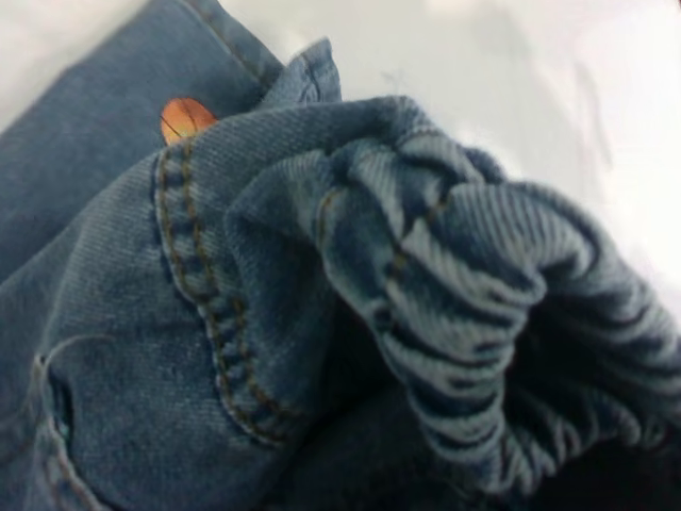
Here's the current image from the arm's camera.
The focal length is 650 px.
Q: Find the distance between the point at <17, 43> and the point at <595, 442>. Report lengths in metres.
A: 0.257
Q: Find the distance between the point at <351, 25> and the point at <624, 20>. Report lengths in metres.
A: 0.307
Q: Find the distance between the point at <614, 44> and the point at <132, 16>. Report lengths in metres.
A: 0.409
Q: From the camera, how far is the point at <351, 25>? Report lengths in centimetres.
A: 36.8
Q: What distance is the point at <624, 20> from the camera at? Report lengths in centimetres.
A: 55.7
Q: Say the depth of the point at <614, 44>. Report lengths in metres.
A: 0.543
